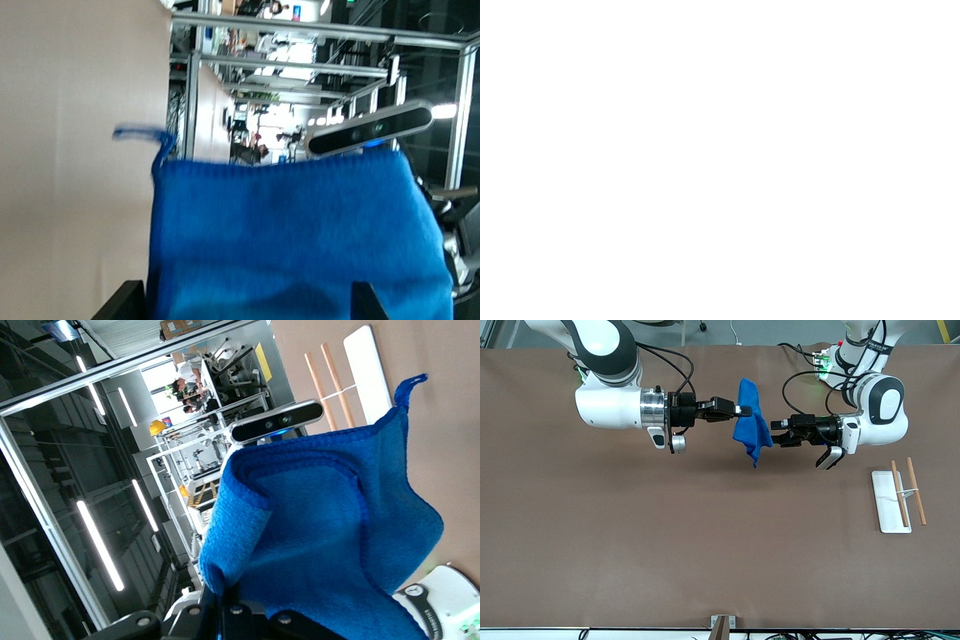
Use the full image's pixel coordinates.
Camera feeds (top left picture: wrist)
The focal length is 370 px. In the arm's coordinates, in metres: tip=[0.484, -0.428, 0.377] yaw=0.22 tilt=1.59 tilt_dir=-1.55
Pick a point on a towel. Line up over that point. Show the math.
Towel: at (287, 266)
Going straight down, the gripper lands at: (248, 305)
Error right in the image ≈ 0.017 m
Error up in the image ≈ -0.005 m, after correcting for the viewing angle (in raw pixels, the point is above the landing spot)
Image right, in the arm's axes = (cos(yaw), sin(yaw)) = (cos(0.22), sin(0.22)) = (0.976, 0.218)
Image up, in the arm's axes = (-sin(yaw), cos(yaw)) = (-0.218, 0.976)
Move = error right * image right + error up * image up = 0.017 * (0.976, 0.218) + (-0.005) * (-0.218, 0.976) = (0.018, -0.001) m
Target = tip + move = (0.484, -0.428) + (0.018, -0.001) = (0.502, -0.429) m
Distance to move = sqrt(0.018^2 + (-0.001)^2) = 0.018 m
Already lined up (within 0.02 m)? 0.018 < 0.02, so yes
